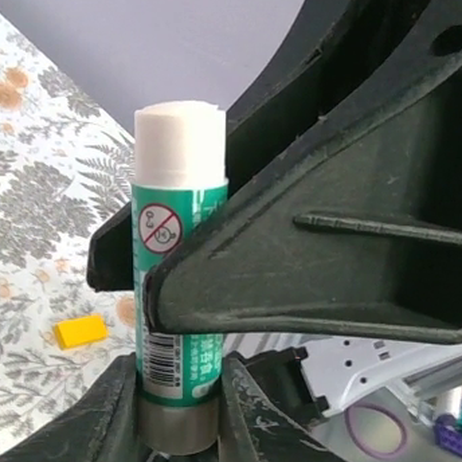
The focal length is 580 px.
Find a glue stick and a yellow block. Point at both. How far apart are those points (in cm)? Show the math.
Glue stick: at (181, 126), depth ≈ 10.5 cm
Yellow block: at (82, 331), depth ≈ 57.2 cm
Gap in the image plane ≈ 12.1 cm
Depth gap = 57.2 − 10.5 = 46.7 cm
Straight-line distance = √(gap in the image plane² + depth gap²) = √(12.1² + 46.7²) = 48.2 cm
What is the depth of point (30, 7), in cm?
76.2
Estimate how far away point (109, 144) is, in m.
0.746
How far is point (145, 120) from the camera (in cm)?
10.7
